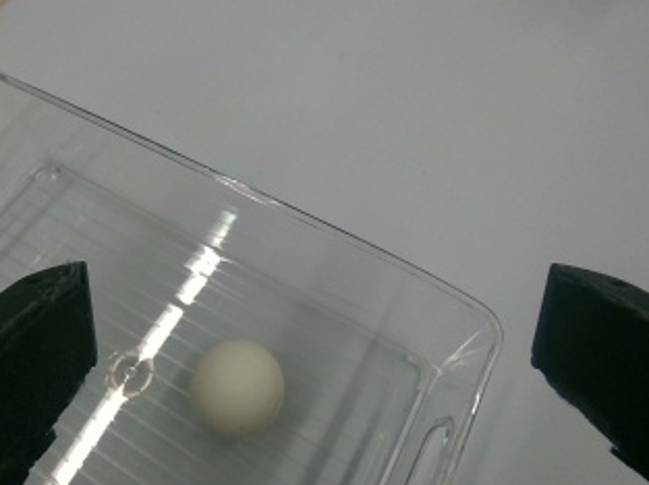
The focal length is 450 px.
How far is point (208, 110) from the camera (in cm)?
29.7
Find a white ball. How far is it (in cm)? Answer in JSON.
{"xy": [239, 384], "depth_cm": 19.3}
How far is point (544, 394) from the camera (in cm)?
22.1
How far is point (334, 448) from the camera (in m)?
0.212
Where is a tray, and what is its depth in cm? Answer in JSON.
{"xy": [25, 189], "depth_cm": 27.4}
